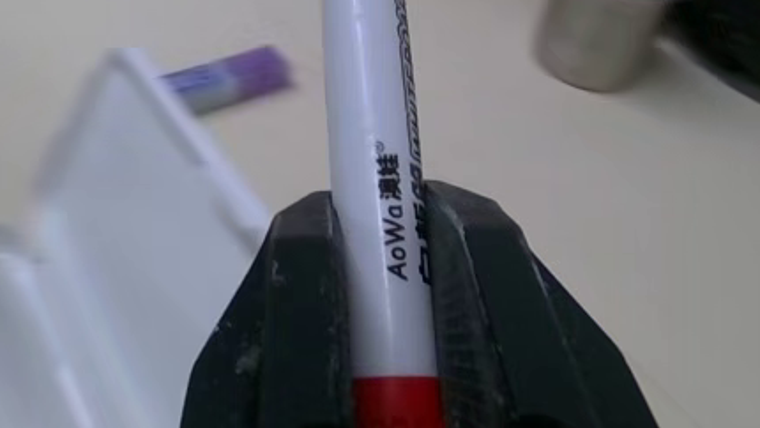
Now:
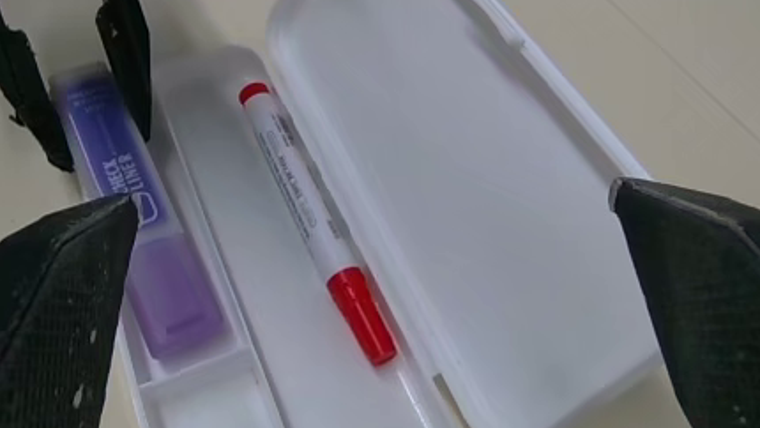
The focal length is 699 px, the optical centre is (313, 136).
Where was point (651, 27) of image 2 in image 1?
[440, 164]
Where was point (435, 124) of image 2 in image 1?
[187, 315]
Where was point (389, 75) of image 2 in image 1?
[142, 257]
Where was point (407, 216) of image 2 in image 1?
[167, 417]
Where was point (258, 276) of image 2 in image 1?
out of view
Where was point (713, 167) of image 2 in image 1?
hidden
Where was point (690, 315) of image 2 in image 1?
on the gripper
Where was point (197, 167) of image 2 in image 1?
out of view
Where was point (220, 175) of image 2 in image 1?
out of view
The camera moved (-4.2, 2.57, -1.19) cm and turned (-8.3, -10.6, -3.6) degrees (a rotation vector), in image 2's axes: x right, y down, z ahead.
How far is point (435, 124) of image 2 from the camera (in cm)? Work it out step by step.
Match in image 1: (187, 315)
Lens distortion: small
Without the rotation = (187, 315) rotated by (8.3, 10.6, 3.6) degrees = (312, 204)
Shift in x = 312 - 435 = -123 px
Pixels from centre = 312 - 313 = -1 px
Depth = (focal length * move right - pixels from centre * move ahead) / shift = (699 * (-4.2) - (-1) * (-1.19)) / (-123) = (-2935.8 - 1.19) / (-123) = -2936.99 / (-123) = 23.9 cm
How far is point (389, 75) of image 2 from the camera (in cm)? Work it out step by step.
Match in image 1: (142, 257)
Lens distortion: small
Without the rotation = (142, 257) rotated by (8.3, 10.6, 3.6) degrees = (272, 146)
Shift in x = 272 - 389 = -117 px
Pixels from centre = 272 - 313 = -41 px
Depth = (focal length * move right - pixels from centre * move ahead) / shift = (699 * (-4.2) - (-41) * (-1.19)) / (-117) = (-2935.8 - 48.79) / (-117) = -2984.59 / (-117) = 25.5 cm
